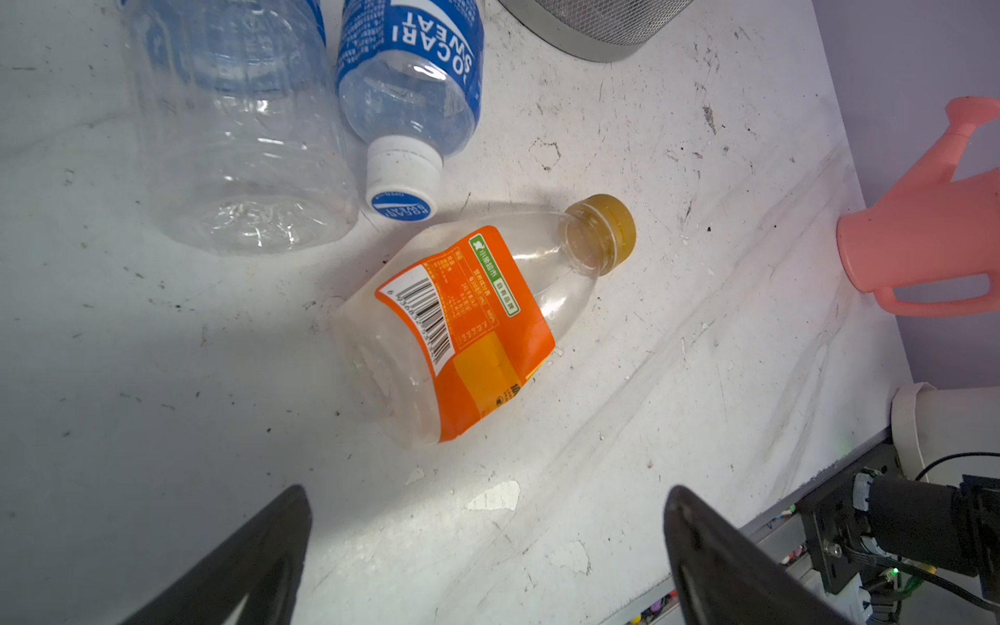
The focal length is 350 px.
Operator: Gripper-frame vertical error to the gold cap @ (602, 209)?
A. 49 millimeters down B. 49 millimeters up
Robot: B. 49 millimeters up
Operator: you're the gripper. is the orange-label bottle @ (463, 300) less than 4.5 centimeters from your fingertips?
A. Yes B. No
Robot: B. No
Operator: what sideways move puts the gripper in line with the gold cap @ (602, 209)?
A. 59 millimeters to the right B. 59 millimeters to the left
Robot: A. 59 millimeters to the right
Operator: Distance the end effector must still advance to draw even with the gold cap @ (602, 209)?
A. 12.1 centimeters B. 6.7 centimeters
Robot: A. 12.1 centimeters
